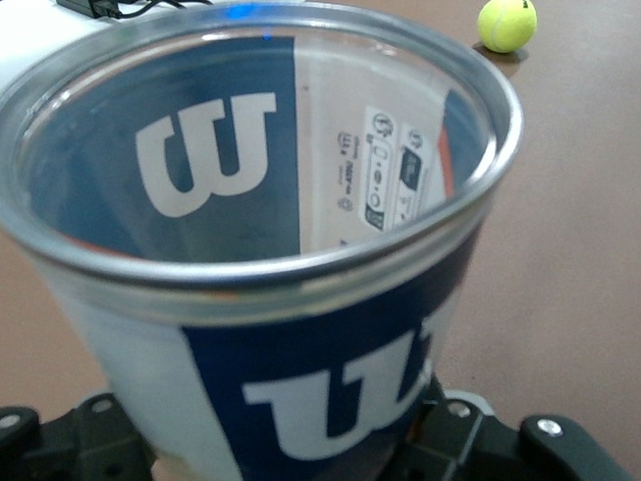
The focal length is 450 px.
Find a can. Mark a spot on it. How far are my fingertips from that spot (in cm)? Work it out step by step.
Where the fingertips would meet: at (294, 376), depth ~ 16.4 cm
Can: at (250, 214), depth ~ 15.6 cm
Forward = object depth - fingertip depth = 15.6 - 16.4 = -0.8 cm
Right of the fingertips ~ -1.4 cm
Down from the fingertips ~ -5.9 cm
Straight-line distance = sqrt(forward**2 + right**2 + down**2) = sqrt((-0.8)**2 + (-1.4)**2 + (-5.9)**2) = 6.1 cm
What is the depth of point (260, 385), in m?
0.072
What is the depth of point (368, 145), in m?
0.136
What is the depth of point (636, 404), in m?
0.239
